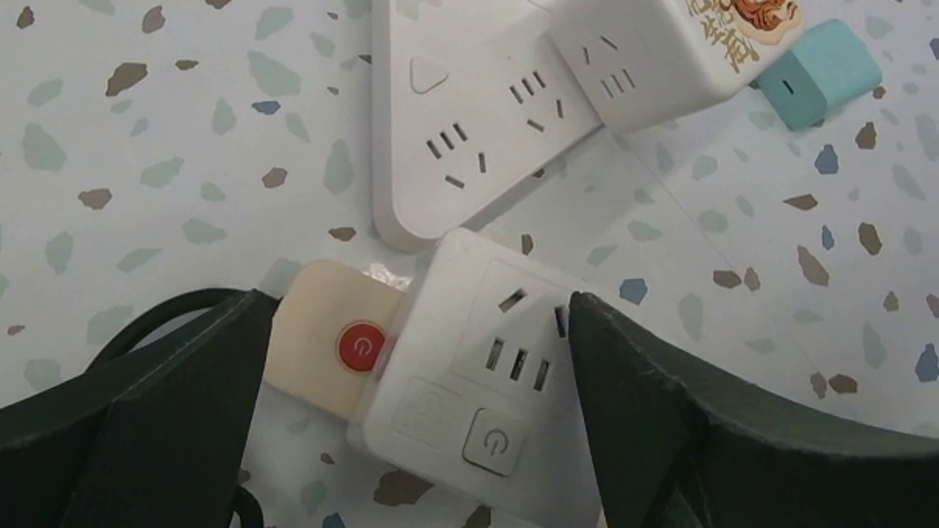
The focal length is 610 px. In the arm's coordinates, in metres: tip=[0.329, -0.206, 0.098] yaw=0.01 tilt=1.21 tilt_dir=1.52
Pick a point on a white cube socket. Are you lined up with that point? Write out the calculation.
White cube socket: at (488, 394)
Going straight down, the gripper lands at: (417, 304)
Offset right in the image ≈ 0.018 m
Offset up in the image ≈ -0.021 m
Image right, in the arm's axes = (cos(yaw), sin(yaw)) = (cos(0.01), sin(0.01)) = (1.000, 0.010)
Image up, in the arm's axes = (-sin(yaw), cos(yaw)) = (-0.010, 1.000)
Move = offset right * image right + offset up * image up = 0.018 * (1.000, 0.010) + (-0.021) * (-0.010, 1.000) = (0.018, -0.021) m
Target = tip + move = (0.329, -0.206) + (0.018, -0.021) = (0.347, -0.227) m
Distance to move = sqrt(0.018^2 + (-0.021)^2) = 0.028 m
Lined up (within 0.02 m)? 0.028 >= 0.02, so no
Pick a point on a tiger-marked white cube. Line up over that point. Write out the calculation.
Tiger-marked white cube: at (675, 13)
Going straight down, the gripper lands at: (417, 304)
Offset right in the image ≈ 0.077 m
Offset up in the image ≈ 0.090 m
Image right, in the arm's axes = (cos(yaw), sin(yaw)) = (cos(0.01), sin(0.01)) = (1.000, 0.010)
Image up, in the arm's axes = (-sin(yaw), cos(yaw)) = (-0.010, 1.000)
Move = offset right * image right + offset up * image up = 0.077 * (1.000, 0.010) + 0.090 * (-0.010, 1.000) = (0.076, 0.091) m
Target = tip + move = (0.329, -0.206) + (0.076, 0.091) = (0.405, -0.115) m
Distance to move = sqrt(0.076^2 + 0.091^2) = 0.119 m
Lined up already (within 0.02 m)? 0.119 >= 0.02, so no
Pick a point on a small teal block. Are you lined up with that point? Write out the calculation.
Small teal block: at (816, 84)
Going straight down, the gripper lands at: (417, 304)
Offset right in the image ≈ 0.193 m
Offset up in the image ≈ 0.122 m
Image right, in the arm's axes = (cos(yaw), sin(yaw)) = (cos(0.01), sin(0.01)) = (1.000, 0.010)
Image up, in the arm's axes = (-sin(yaw), cos(yaw)) = (-0.010, 1.000)
Move = offset right * image right + offset up * image up = 0.193 * (1.000, 0.010) + 0.122 * (-0.010, 1.000) = (0.192, 0.124) m
Target = tip + move = (0.329, -0.206) + (0.192, 0.124) = (0.521, -0.082) m
Distance to move = sqrt(0.192^2 + 0.124^2) = 0.229 m
Lined up (within 0.02 m)? 0.229 >= 0.02, so no
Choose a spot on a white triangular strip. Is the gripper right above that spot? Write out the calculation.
White triangular strip: at (449, 106)
Going straight down, the gripper lands at: (417, 304)
Offset right in the image ≈ 0.017 m
Offset up in the image ≈ 0.085 m
Image right, in the arm's axes = (cos(yaw), sin(yaw)) = (cos(0.01), sin(0.01)) = (1.000, 0.010)
Image up, in the arm's axes = (-sin(yaw), cos(yaw)) = (-0.010, 1.000)
Move = offset right * image right + offset up * image up = 0.017 * (1.000, 0.010) + 0.085 * (-0.010, 1.000) = (0.016, 0.085) m
Target = tip + move = (0.329, -0.206) + (0.016, 0.085) = (0.345, -0.121) m
Distance to move = sqrt(0.016^2 + 0.085^2) = 0.086 m
Lined up (within 0.02 m)? 0.086 >= 0.02, so no
